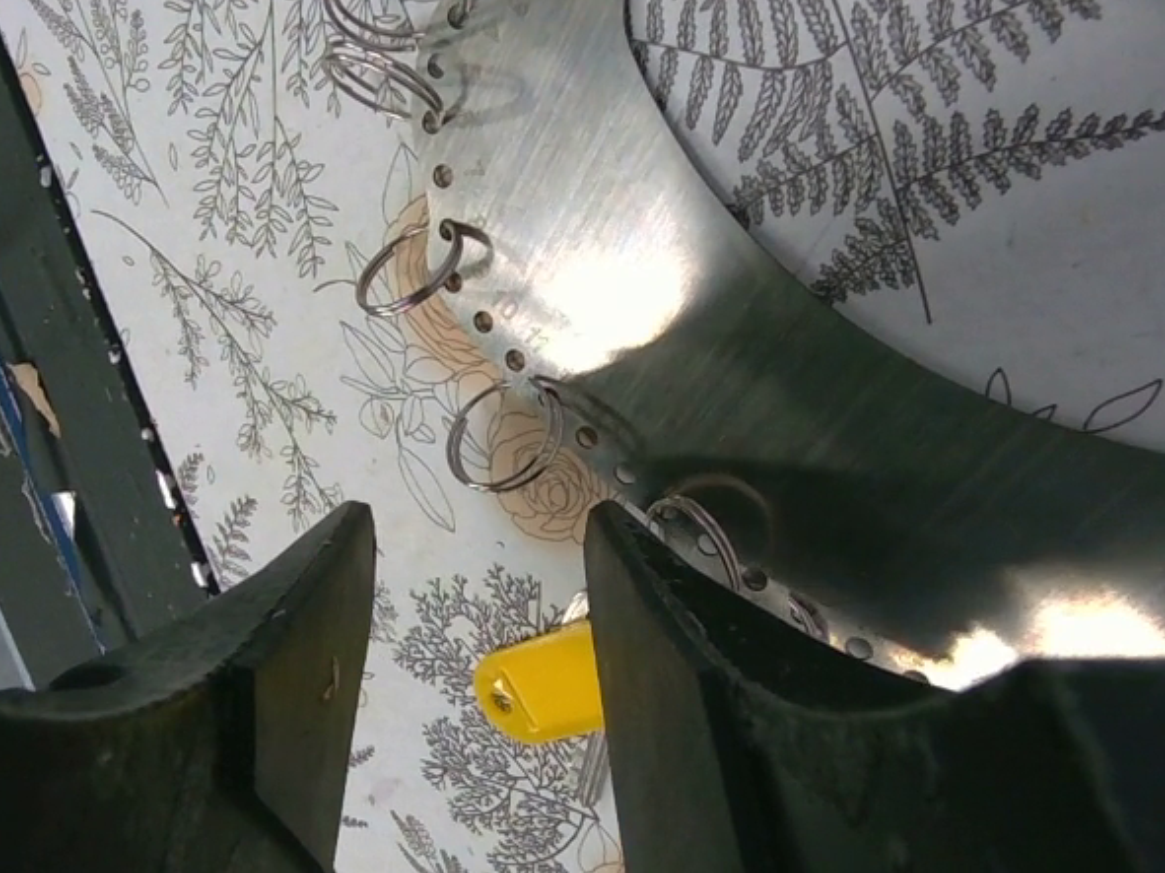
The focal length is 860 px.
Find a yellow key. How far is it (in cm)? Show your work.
Position in the image: (535, 678)
Endpoints: (528, 641), (550, 739)
Size in the image = √((550 - 528)² + (739 - 641)²) = 100 px
Actual size ≈ 2.2 cm
Distance = focal length · actual size / size in the image = 860 · 2.2 / 100 = 18.9 cm
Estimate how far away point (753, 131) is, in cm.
12.8
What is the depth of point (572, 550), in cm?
16.8
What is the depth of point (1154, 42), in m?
0.101
